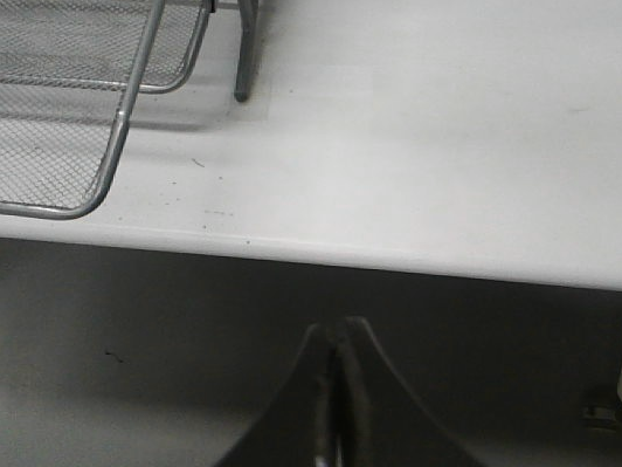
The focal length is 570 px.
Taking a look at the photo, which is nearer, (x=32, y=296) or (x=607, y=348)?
(x=607, y=348)

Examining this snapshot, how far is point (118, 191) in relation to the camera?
0.41m

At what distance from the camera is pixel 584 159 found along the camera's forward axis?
1.278 feet

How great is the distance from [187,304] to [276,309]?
17.9 centimetres

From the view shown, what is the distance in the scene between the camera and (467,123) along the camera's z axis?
406mm

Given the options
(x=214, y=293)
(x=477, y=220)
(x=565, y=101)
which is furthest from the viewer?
(x=214, y=293)

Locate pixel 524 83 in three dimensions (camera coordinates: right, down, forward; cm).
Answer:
(15.7, -11.0, 41.6)

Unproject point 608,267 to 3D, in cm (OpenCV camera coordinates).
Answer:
(18.8, 2.1, 36.1)

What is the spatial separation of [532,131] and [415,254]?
126 mm

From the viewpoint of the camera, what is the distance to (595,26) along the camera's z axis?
43.0 centimetres

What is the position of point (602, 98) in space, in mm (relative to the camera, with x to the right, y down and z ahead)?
(210, -97, 406)

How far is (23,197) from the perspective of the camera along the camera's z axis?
410 mm

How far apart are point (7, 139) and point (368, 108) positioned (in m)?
0.27

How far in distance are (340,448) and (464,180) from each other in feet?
1.06

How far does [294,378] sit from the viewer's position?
9.0cm

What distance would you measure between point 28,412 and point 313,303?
0.57 metres

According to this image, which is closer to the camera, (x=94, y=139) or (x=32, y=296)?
(x=94, y=139)

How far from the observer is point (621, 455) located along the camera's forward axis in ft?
3.28

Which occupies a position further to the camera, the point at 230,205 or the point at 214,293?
the point at 214,293

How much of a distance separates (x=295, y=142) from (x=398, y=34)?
0.402 feet

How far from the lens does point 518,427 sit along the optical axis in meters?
1.04

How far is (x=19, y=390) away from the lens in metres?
1.14

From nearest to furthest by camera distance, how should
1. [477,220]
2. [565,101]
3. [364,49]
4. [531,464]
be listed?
[477,220], [565,101], [364,49], [531,464]
